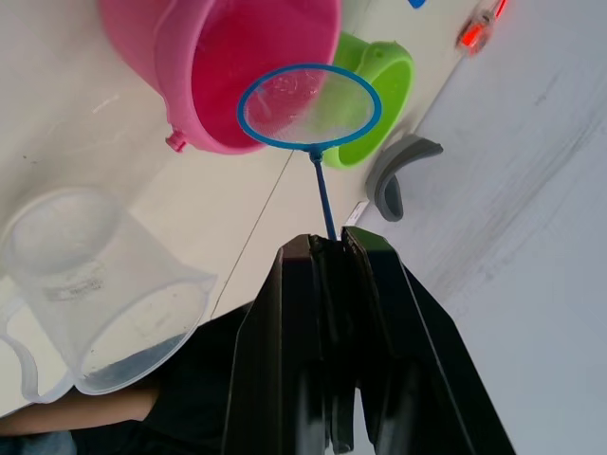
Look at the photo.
depth order the spot at (253, 195) vs the spot at (462, 207) - farther:
the spot at (462, 207)
depth order the spot at (266, 190) vs the spot at (488, 104) - farther:
the spot at (488, 104)
depth order the spot at (55, 146) vs the spot at (280, 197) - farther:
the spot at (280, 197)
the spot at (488, 104) → the spot at (253, 195) length:
47.1cm
estimated depth of the spot at (232, 260):
46.6cm
